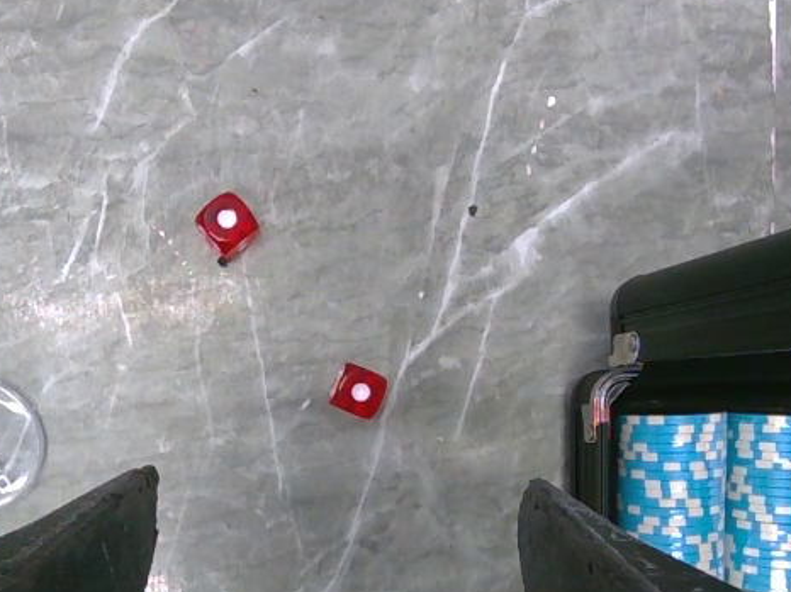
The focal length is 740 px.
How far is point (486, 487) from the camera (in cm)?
29.9
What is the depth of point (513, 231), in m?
0.29
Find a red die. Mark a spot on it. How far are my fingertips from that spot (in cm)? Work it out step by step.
Where the fingertips would meet: pixel (336, 489), depth ≈ 14.9 cm
Red die: pixel (226, 221), depth ≈ 26.0 cm
Forward = object depth - fingertip depth = 26.0 - 14.9 = 11.1 cm
Right of the fingertips ≈ -4.4 cm
Down from the fingertips ≈ -8.2 cm
Straight-line distance = √(forward² + right² + down²) = √(11.1² + (-4.4)² + (-8.2)²) = 14.5 cm
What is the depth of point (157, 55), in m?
0.27
